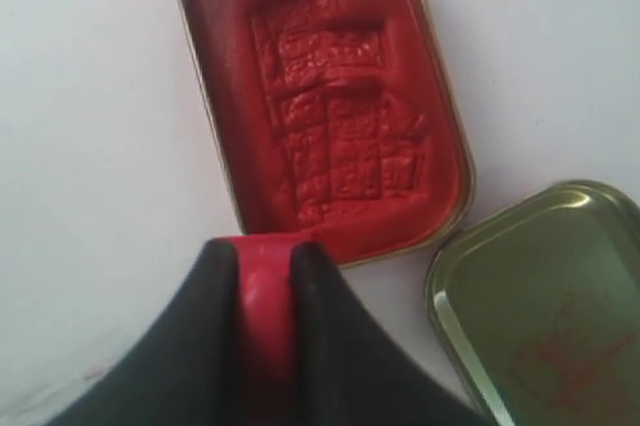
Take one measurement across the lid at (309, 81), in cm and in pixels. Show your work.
True size ≈ 8.0 cm
Edge pixels: (209, 109), (435, 46)
Size in pixels = √((435 - 209)² + (109 - 46)²) = 235 px
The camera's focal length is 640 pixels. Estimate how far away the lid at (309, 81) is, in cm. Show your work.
Distance = focal length · true size / size in pixels = 640 · 8.0 / 235 = 21.8 cm
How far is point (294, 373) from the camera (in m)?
0.098
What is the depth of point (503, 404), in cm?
23.0
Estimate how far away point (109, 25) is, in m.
0.242
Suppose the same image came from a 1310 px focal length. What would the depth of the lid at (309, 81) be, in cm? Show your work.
Distance = focal length · true size / size in pixels = 1310 · 8.0 / 235 = 44.6 cm
